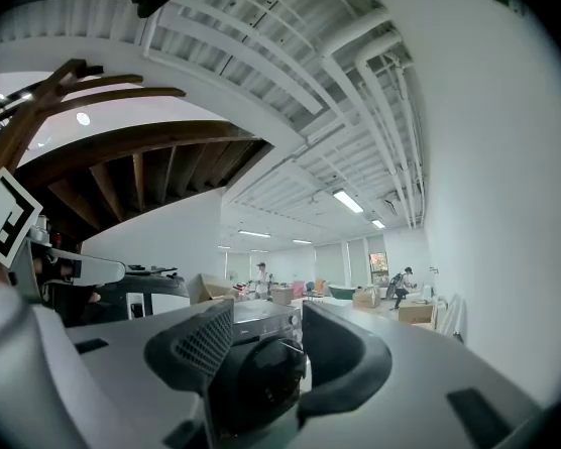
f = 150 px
Out of the point at (331, 210) and the point at (285, 200), which one is the farther away? Tell me briefly. Answer: The point at (331, 210) lies farther out.
Could you estimate how far the point at (340, 292) is from the camera? Tell me briefly. Answer: 531 centimeters, roughly.
Of the point at (256, 116) and the point at (266, 172), which lies nearer to the camera? Tell me briefly. Answer: The point at (256, 116), by the look of it.
